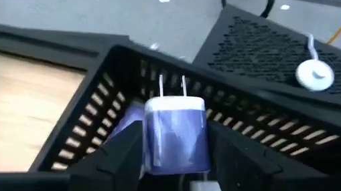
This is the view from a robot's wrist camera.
Between the black slotted plastic basket @ column 93, row 105 and the point at column 244, row 164, the more distant from the lens is the black slotted plastic basket @ column 93, row 105.
The camera depth at the point at column 74, row 0 is 85 cm.
Between the point at column 51, row 5 and the point at column 277, row 144, the one that comes first in depth is the point at column 277, row 144.
Between the point at column 258, row 160 and the point at column 151, row 152, the greater distance from the camera belongs to the point at column 151, row 152.
The point at column 306, row 167 lies at roughly 7 cm from the camera.
